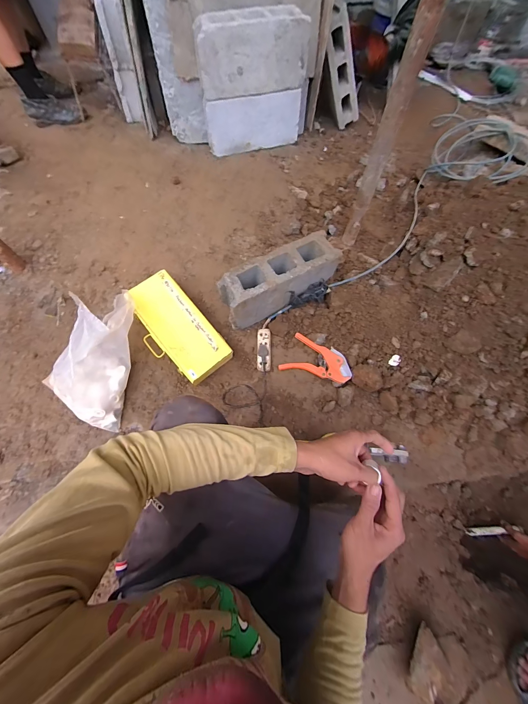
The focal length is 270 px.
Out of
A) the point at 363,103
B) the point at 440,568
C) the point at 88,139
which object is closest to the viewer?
the point at 440,568

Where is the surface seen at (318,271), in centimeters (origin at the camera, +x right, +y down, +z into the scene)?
(17.2, -25.5, 86.3)

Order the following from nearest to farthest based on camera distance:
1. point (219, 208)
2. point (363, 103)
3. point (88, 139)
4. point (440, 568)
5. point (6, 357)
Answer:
1. point (440, 568)
2. point (6, 357)
3. point (219, 208)
4. point (88, 139)
5. point (363, 103)

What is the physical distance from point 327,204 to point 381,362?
0.699m

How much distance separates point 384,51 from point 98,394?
5.662 feet

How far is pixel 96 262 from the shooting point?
100.6 centimetres

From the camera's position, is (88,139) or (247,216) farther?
(88,139)

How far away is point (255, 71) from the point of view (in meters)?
0.980

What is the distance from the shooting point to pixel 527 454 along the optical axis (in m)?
0.802

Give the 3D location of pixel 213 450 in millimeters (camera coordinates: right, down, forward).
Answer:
(-67, 130, 363)

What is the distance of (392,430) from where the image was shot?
849 mm

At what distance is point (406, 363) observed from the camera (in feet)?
2.802

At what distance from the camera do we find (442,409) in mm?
834

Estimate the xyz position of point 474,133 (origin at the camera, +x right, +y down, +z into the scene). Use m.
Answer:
(0.764, -0.794, 0.992)

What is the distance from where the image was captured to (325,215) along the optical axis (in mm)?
1103

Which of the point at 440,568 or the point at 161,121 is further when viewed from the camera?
the point at 161,121

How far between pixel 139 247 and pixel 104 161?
0.510 meters

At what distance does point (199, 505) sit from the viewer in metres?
0.434

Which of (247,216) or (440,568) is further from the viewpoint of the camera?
(247,216)

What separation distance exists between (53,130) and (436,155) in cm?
167.3

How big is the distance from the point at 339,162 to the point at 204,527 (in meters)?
1.446

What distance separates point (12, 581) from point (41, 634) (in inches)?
1.47

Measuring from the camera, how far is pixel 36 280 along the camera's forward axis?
96.4cm
